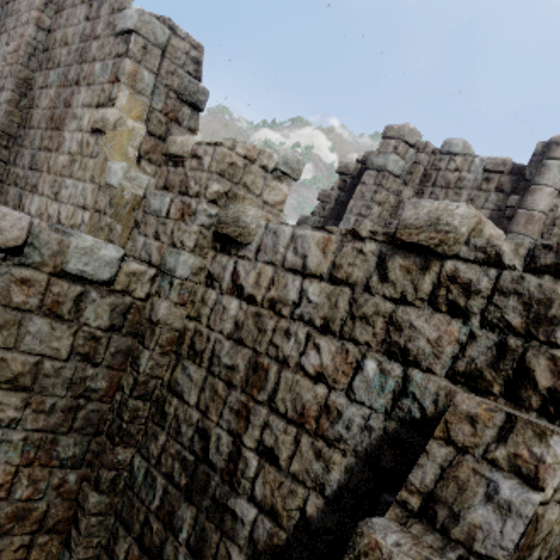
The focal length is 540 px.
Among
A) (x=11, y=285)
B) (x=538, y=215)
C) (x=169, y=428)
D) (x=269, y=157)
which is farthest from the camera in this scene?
(x=538, y=215)

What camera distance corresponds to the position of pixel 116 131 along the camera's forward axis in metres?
9.99

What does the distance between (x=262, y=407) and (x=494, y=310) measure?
246 cm

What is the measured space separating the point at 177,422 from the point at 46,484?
1.92 metres

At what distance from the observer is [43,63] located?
13374mm

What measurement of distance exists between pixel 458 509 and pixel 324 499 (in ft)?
5.50

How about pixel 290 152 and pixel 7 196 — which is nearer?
pixel 290 152

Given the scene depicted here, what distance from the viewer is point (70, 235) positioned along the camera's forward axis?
6092mm

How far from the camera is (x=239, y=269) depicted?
255 inches

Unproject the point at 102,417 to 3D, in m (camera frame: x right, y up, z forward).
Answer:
(-2.34, -1.82, 6.81)

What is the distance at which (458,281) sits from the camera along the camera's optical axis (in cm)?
460

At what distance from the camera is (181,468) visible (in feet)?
20.3

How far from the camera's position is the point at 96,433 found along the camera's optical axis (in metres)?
6.79

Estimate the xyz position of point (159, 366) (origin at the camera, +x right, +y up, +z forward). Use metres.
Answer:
(-1.57, -1.13, 6.83)

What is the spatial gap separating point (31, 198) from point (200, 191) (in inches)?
263

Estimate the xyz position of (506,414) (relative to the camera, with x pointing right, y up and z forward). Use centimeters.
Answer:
(143, -87, 357)

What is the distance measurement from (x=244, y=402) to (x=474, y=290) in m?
2.62

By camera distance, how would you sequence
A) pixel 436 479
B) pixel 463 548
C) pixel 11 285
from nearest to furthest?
pixel 463 548 → pixel 436 479 → pixel 11 285

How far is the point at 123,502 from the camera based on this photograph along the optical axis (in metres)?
6.75

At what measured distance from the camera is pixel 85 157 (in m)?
10.4

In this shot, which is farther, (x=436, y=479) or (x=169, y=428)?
(x=169, y=428)

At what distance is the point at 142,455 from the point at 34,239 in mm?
3035

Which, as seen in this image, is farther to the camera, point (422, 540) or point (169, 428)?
point (169, 428)
